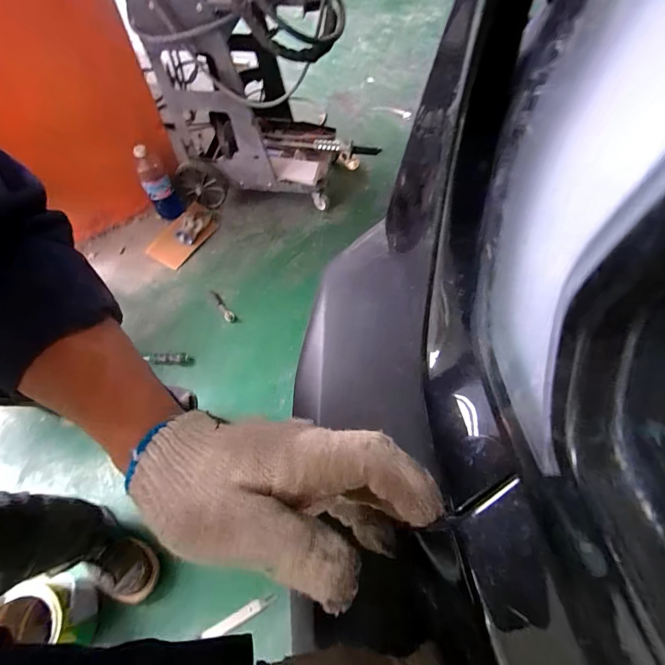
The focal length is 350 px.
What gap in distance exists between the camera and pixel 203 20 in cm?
93.0

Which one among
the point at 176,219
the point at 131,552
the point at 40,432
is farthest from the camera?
the point at 176,219

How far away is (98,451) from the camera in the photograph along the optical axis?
1009 millimetres

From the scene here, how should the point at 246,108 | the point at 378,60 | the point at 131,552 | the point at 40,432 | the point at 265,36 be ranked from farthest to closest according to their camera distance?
the point at 378,60 > the point at 246,108 > the point at 40,432 > the point at 265,36 > the point at 131,552

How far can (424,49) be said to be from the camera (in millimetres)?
2145

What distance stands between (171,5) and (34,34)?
34.2cm

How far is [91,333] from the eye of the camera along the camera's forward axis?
22.7 centimetres

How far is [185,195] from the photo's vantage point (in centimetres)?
136.4

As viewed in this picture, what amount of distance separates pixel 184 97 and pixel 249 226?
0.45m

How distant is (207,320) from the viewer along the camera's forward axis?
46.64 inches

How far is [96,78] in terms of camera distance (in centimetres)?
97.7

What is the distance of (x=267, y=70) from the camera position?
1.38m

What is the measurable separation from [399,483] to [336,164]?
172.0cm

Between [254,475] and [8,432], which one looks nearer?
[254,475]

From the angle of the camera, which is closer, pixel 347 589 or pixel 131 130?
pixel 347 589

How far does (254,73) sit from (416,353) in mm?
1550

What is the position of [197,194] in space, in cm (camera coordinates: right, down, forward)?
(-52.7, -54.0, 137.8)

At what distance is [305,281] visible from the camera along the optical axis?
1308mm

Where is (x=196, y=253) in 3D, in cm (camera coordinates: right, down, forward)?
(-51.1, -29.7, 131.8)

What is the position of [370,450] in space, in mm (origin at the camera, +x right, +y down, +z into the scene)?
(18, 57, 169)

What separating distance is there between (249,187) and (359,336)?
1241 mm

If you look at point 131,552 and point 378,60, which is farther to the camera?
point 378,60

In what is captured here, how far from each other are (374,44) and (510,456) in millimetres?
2733
